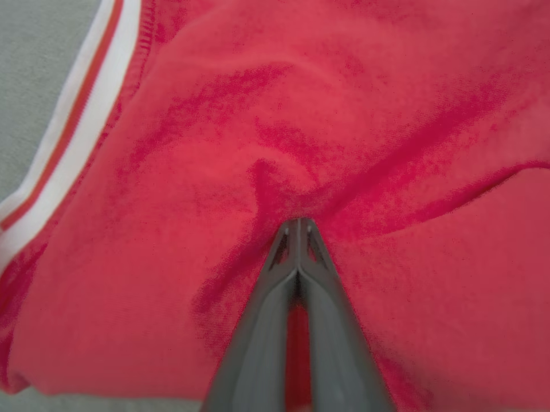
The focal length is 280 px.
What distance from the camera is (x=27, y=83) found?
0.527 feet

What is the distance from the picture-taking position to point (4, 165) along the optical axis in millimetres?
143

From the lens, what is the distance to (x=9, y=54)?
0.173 meters

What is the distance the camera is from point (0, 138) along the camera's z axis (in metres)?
0.150
